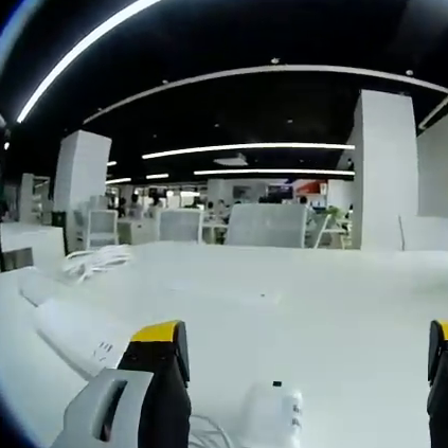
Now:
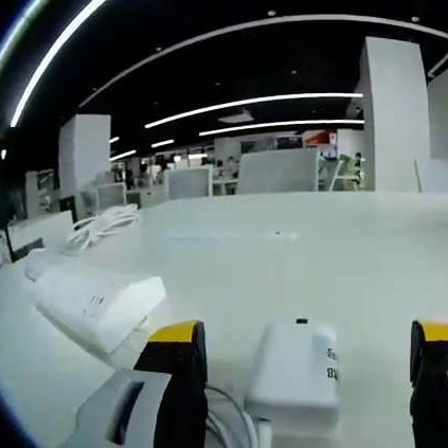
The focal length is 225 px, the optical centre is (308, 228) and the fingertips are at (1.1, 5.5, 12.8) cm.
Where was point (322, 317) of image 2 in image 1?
[298, 378]
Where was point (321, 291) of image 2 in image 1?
[298, 356]
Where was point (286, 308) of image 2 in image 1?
[267, 369]
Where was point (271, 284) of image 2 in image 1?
[255, 346]
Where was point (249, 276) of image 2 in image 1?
[235, 337]
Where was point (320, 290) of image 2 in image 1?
[298, 355]
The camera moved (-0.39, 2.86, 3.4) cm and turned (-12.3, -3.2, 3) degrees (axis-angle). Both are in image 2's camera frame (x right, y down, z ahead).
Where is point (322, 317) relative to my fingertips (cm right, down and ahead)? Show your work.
In image 1: (298, 378)
Lens distortion: too large to triangulate
Estimated depth ≈ 17.3 cm
Right of the camera ≈ 1.2 cm
Down from the camera ≈ 7.2 cm
Offset = (right, down, depth) − fingertips = (1.2, 7.2, 17.3) − (1.1, 5.5, 12.8) = (0.1, 1.7, 4.5) cm
Between the fingers? no
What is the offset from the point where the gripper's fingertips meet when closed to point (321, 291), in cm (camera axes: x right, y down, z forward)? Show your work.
In image 1: (298, 356)
Lens distortion: too large to triangulate
Estimated depth ≈ 21.2 cm
Right of the camera ≈ 1.3 cm
Down from the camera ≈ 6.1 cm
Offset = (right, down, depth) − fingertips = (1.3, 6.1, 21.2) − (1.1, 5.5, 12.8) = (0.2, 0.6, 8.4) cm
Between the fingers? no
